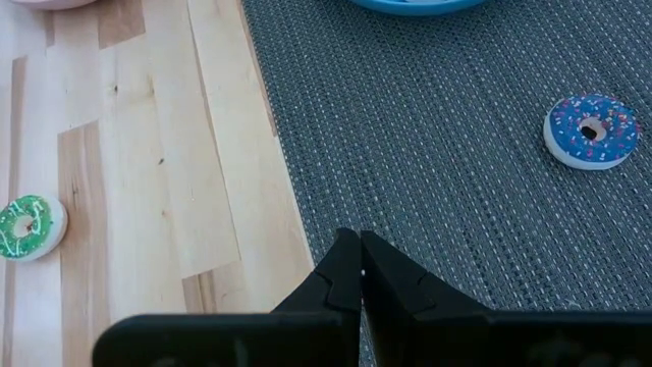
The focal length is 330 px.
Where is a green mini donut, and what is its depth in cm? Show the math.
Location: (35, 215)
Endpoints: (33, 196), (33, 259)
Size in the image = 259 - 196 = 63 px
Actual size ~ 4.5 cm
Depth = focal length * actual size / size in the image = 330 * 4.5 / 63 = 23.6 cm
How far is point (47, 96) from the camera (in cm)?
28.6
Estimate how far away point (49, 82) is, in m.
0.291
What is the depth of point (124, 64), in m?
0.286
